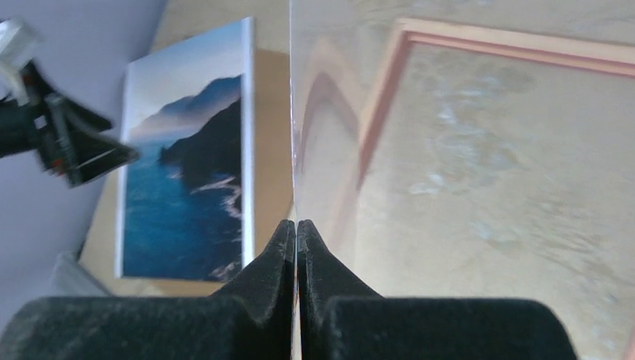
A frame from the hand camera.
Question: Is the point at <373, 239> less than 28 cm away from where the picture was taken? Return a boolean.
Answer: false

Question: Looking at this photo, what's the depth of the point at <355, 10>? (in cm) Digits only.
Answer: 52.0

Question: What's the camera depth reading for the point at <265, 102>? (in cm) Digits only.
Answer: 56.2

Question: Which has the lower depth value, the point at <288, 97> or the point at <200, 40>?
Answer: point at <288, 97>

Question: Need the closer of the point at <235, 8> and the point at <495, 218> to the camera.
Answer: point at <495, 218>

